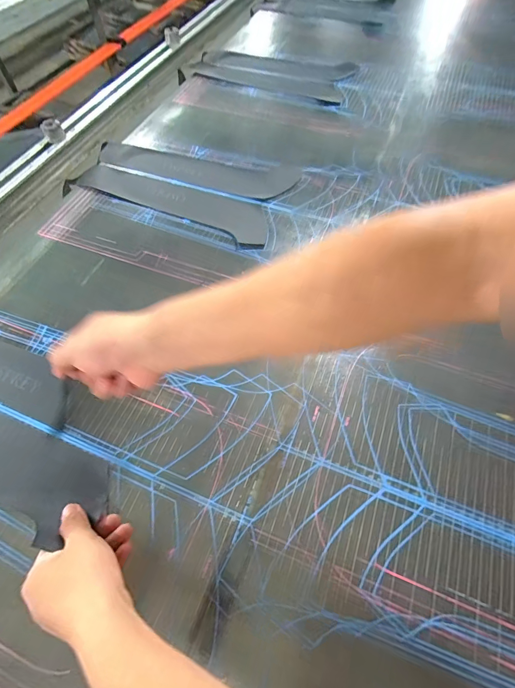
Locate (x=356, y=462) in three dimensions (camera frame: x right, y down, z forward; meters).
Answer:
(0.116, 0.138, 0.403)

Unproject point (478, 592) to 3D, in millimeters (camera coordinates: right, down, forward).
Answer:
(216, 243, 339)

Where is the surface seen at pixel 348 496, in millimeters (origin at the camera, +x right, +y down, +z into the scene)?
(101, 169, 385)

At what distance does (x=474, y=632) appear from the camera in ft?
1.062

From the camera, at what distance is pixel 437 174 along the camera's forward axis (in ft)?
2.149

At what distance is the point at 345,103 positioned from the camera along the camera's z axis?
78.6 centimetres

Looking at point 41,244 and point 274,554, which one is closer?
point 274,554

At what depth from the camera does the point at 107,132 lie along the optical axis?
0.779 metres

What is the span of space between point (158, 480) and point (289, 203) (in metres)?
0.506

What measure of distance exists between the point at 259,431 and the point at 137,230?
1.361 feet

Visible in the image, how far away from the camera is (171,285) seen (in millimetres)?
542

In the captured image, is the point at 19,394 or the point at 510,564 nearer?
the point at 510,564

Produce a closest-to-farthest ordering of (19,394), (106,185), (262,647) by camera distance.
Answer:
(262,647), (19,394), (106,185)

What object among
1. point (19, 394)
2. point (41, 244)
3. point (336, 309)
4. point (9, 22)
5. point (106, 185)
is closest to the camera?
point (336, 309)

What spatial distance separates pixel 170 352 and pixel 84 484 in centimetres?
22.3

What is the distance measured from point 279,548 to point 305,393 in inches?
7.00

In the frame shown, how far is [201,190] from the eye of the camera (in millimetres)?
662

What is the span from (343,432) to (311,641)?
20.2 cm

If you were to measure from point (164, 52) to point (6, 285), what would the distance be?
783mm

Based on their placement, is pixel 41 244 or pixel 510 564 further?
pixel 41 244

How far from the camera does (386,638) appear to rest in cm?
32.3

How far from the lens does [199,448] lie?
0.414 meters

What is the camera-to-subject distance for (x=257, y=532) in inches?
14.54
